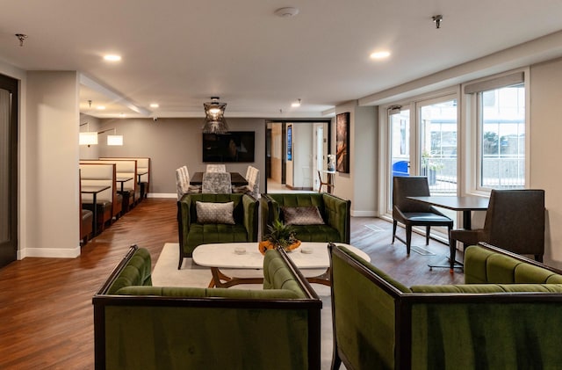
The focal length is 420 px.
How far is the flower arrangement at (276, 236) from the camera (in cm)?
336.1
